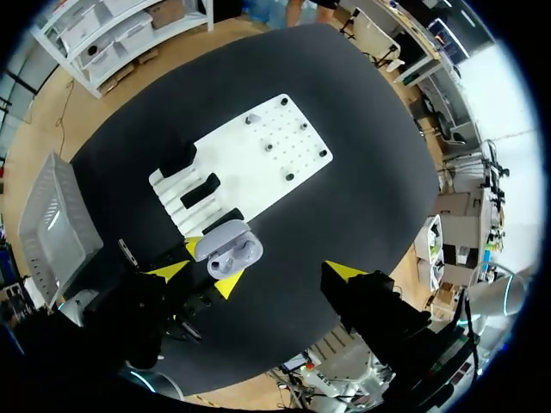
1. From the viewpoint of this shot, is the case seen at column 230, row 248 under 60 mm away? Answer in JSON.
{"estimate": false}
2. Tell me if the surface at column 133, row 133 is beyond 120 mm from the camera. Answer in JSON.
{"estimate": true}
3. Quick one: depth of the surface at column 364, row 222? Answer in millimeters. Answer in JSON.
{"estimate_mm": 337}
4. Now find how far the case seen at column 230, row 248 is from the surface at column 133, row 133. Answer in millimeters. Answer in JSON.
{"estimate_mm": 302}
5. How far from the surface at column 389, row 97 is the surface at column 364, row 222? Answer in millimeters. Answer in JSON.
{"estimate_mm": 384}
6. need distance the surface at column 296, row 273 to the surface at column 214, row 126
Answer in millimeters. Answer in JSON.
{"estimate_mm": 300}
7. Quick one: the surface at column 199, row 143 nearer the lens than the surface at column 389, row 97? Answer in JSON.
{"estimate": true}
